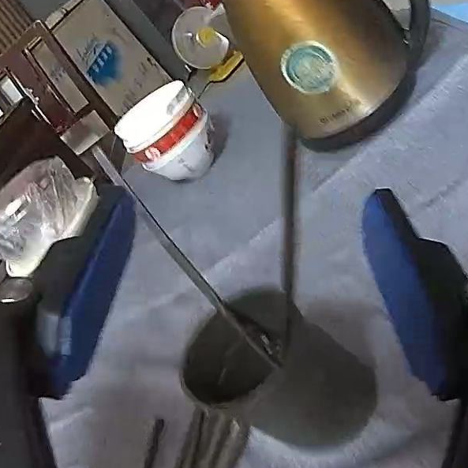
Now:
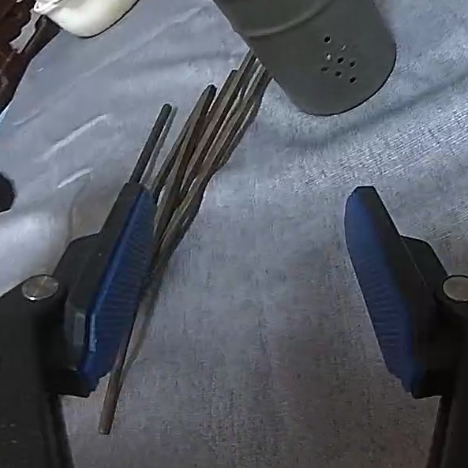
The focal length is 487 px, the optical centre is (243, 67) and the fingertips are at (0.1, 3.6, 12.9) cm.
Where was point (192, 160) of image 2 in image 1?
out of view
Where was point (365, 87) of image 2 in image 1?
[349, 427]
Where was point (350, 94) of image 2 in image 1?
[336, 433]
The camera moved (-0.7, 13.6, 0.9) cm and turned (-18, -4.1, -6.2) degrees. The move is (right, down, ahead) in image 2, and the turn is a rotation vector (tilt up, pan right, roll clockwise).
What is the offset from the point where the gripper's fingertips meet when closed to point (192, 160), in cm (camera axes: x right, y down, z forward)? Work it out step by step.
Same point in image 1: out of view, so can't triangulate
Depth ≈ 31.4 cm
Right of the camera = (x - centre x) × depth / focal length = (192 - 243) × 31.4 / 487 = -3.3 cm
Down from the camera = (y - centre y) × depth / focal length = (160 - 67) × 31.4 / 487 = 6.0 cm
Offset = (right, down, depth) - fingertips = (-3.3, 6.0, 31.4) - (0.1, 3.6, 12.9) = (-3.4, 2.4, 18.5) cm
Between the fingers? no
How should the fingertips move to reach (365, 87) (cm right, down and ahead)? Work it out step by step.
Same point in image 1: (349, 427)
Lens distortion: too large to triangulate
Depth ≈ 26.7 cm
Right of the camera = (x - centre x) × depth / focal length = (365 - 243) × 26.7 / 487 = 6.7 cm
Down from the camera = (y - centre y) × depth / focal length = (87 - 67) × 26.7 / 487 = 1.1 cm
Offset = (right, down, depth) - fingertips = (6.7, 1.1, 26.7) - (0.1, 3.6, 12.9) = (6.6, -2.5, 13.8) cm
Between the fingers? no
